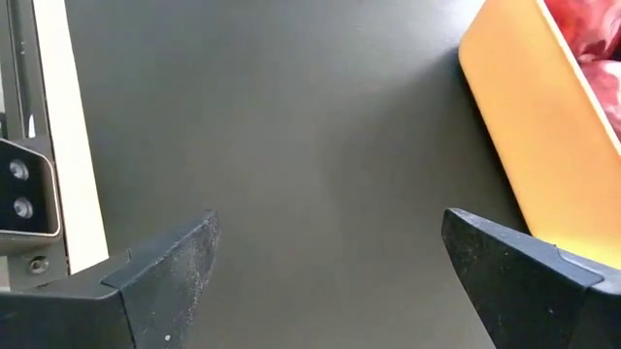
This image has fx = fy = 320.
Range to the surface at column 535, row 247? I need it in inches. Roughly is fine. 3 inches
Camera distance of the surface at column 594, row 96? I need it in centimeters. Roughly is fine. 15 centimeters
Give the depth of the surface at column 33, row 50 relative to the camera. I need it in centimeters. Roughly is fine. 20 centimeters
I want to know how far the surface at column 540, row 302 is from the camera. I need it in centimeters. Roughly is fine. 7 centimeters
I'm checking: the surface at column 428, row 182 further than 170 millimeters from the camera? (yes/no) yes
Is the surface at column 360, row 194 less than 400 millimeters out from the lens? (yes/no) yes
